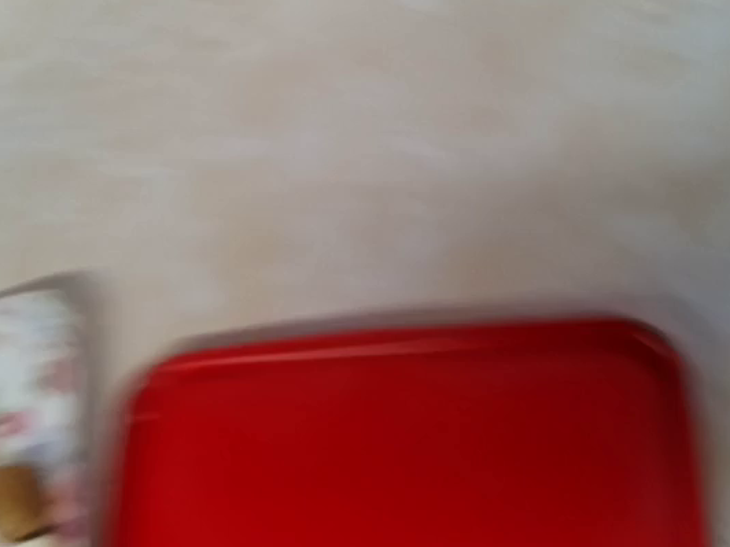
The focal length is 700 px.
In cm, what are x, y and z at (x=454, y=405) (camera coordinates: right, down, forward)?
(2.6, 3.8, 20.2)

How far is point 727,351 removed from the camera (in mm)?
181

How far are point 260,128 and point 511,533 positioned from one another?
16.4 centimetres

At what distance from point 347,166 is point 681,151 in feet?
0.355

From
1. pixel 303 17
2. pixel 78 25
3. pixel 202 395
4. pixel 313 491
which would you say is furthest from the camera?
pixel 78 25

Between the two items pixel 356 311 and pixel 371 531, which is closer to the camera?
pixel 371 531

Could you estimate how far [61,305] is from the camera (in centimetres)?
26.2

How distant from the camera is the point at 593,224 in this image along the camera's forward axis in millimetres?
204

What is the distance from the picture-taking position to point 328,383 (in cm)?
21.7

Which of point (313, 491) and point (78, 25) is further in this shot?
point (78, 25)

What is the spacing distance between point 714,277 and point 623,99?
2.50 inches

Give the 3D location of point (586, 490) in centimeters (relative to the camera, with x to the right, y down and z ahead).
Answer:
(6.1, 5.9, 18.3)

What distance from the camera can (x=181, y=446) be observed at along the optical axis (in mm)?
227

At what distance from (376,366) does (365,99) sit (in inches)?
3.72

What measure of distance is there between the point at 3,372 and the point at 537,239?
8.26 inches

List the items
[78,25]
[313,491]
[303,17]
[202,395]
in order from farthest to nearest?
1. [78,25]
2. [303,17]
3. [202,395]
4. [313,491]

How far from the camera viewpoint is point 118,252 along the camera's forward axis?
26.0cm

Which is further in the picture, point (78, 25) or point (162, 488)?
point (78, 25)

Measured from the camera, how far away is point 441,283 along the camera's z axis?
0.214 meters

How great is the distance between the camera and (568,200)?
0.208 metres

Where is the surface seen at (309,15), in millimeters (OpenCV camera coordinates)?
(-21, -100, 262)

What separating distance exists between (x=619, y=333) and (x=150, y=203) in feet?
0.576

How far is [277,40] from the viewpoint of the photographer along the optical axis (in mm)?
264
